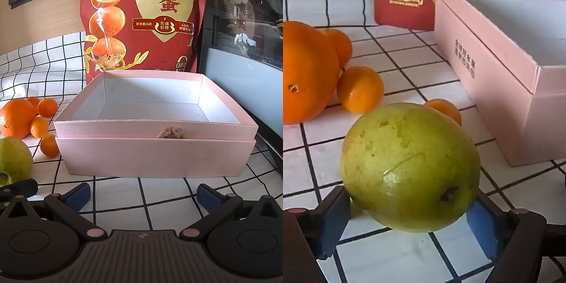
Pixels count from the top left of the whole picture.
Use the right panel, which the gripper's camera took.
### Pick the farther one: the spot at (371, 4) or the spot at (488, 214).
spot at (371, 4)

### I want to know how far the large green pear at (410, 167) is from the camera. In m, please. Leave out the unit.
0.110

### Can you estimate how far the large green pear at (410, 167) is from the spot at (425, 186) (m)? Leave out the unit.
0.008

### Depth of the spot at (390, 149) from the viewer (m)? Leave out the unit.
0.112

